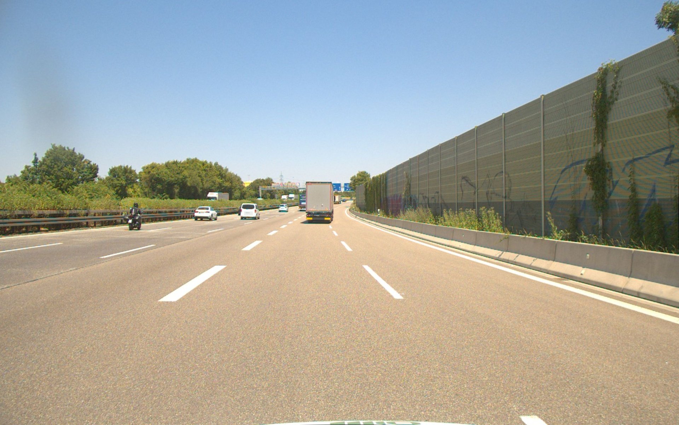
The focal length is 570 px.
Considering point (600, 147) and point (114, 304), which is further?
point (600, 147)

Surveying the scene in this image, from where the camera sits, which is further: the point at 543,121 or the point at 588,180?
the point at 543,121

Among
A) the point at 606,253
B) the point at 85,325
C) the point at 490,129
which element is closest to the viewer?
the point at 85,325

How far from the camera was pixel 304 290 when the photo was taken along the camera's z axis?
431 inches

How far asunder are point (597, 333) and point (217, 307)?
5.44 m

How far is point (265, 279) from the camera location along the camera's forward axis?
12.6m

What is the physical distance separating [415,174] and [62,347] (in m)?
40.6

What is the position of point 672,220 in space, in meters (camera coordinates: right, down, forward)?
(7.64, 0.26, 13.32)

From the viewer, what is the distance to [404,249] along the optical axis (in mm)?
22492

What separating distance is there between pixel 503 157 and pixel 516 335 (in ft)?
60.0

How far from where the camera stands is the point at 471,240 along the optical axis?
2272 cm

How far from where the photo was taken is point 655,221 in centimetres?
1378

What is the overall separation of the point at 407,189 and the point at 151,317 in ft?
135

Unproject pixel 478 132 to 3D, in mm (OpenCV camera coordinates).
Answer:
(6559, -3561, 28050)

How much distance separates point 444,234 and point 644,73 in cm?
1404

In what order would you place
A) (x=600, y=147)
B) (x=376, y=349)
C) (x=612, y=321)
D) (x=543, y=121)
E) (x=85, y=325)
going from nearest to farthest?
(x=376, y=349) → (x=85, y=325) → (x=612, y=321) → (x=600, y=147) → (x=543, y=121)

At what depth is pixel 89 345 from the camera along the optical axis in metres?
6.29

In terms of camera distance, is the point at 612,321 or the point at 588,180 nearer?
the point at 612,321

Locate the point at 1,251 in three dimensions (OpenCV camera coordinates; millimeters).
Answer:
(-11028, 1305, 18311)

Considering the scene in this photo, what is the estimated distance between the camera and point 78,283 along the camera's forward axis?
11384 mm

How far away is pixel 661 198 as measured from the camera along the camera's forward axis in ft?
45.0

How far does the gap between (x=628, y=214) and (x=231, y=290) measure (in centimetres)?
1042

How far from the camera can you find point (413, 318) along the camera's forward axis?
8.28 meters
